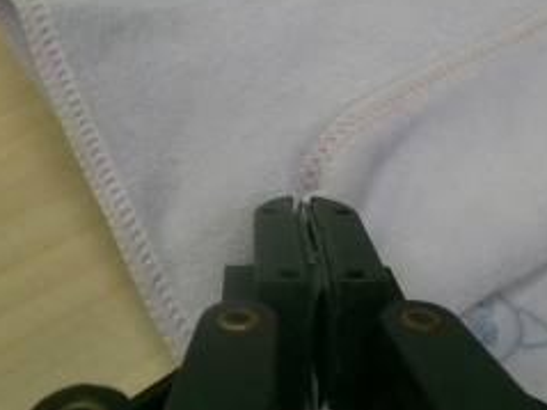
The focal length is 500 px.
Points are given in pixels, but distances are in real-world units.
The point at x=536, y=317 lies at a distance from the point at x=403, y=227 of about 38 mm.
From the viewpoint of this photo, the towel @ x=227, y=46 is 160 mm away.
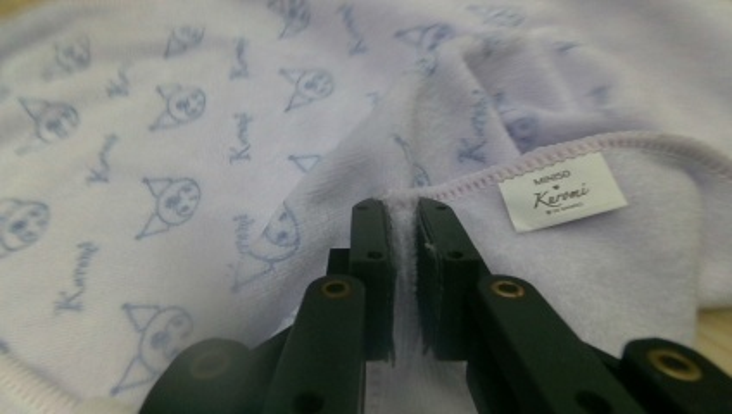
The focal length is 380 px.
The white label @ x=563, y=188 lies at a distance from the towel @ x=173, y=173 of about 161 mm.
From the viewpoint of this photo, the towel @ x=173, y=173 is 168 mm away.
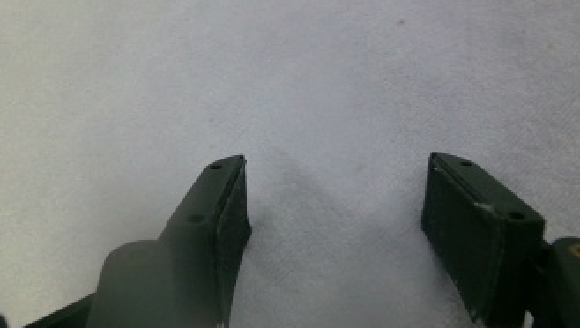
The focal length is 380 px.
The point at x=73, y=219 lies at a distance from the cloth @ x=309, y=57 of about 122 mm.
From the viewpoint of this photo, the cloth @ x=309, y=57 is 166 mm away.
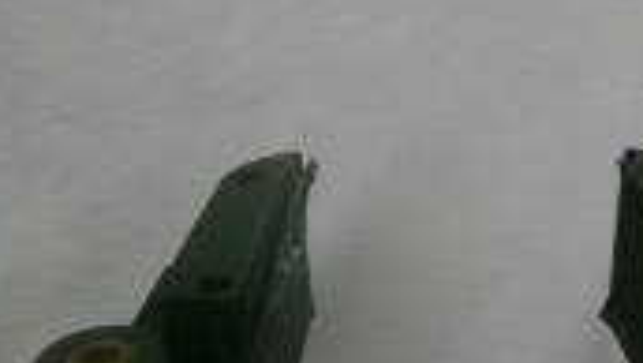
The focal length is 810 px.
The point at x=147, y=222 lies at a distance from the point at x=420, y=237 of about 52 mm.
From the viewpoint of this photo, the point at x=390, y=316 is 151 mm away.
